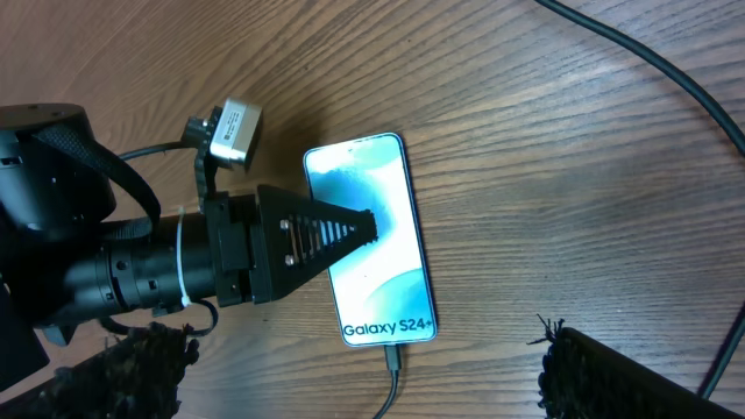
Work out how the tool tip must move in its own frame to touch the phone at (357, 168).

Left by 1.0cm, down by 2.2cm, forward by 20.5cm

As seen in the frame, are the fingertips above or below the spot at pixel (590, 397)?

Above

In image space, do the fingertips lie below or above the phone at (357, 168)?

Below

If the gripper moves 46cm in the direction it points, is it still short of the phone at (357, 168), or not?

No

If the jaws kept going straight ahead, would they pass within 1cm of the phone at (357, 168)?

No

